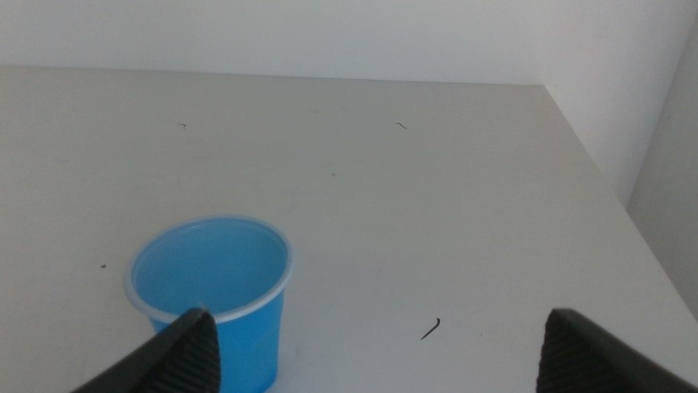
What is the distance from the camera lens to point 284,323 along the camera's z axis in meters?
0.304

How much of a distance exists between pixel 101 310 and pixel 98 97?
333 millimetres

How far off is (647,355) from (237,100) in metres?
0.437

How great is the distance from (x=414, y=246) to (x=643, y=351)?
14.6 cm

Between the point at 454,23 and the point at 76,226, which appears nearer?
the point at 76,226

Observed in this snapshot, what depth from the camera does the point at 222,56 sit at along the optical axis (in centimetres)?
60.9

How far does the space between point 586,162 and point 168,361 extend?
455 millimetres

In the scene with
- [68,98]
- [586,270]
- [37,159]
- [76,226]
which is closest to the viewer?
[586,270]

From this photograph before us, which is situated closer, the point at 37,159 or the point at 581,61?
the point at 37,159

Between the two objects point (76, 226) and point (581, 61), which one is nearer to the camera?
point (76, 226)

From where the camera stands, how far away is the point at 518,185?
0.434 m

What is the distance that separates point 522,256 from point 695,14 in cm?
39.2

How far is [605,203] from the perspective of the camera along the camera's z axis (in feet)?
1.363

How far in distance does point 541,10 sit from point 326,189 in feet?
1.067

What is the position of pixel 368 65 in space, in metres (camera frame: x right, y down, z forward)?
(0.022, -0.148, 0.607)

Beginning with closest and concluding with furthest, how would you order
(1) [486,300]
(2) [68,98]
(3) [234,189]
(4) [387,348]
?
(4) [387,348] → (1) [486,300] → (3) [234,189] → (2) [68,98]

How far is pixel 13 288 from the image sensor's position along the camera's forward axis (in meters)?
0.324

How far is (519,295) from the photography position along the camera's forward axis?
1.069 ft

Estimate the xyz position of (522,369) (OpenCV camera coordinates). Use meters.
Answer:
(0.091, 0.091, 0.279)

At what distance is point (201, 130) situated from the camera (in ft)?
1.661

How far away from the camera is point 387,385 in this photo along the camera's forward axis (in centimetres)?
26.9

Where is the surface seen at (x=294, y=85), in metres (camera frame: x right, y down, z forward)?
(-0.062, -0.126, 0.606)

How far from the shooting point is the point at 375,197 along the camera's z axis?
16.38 inches
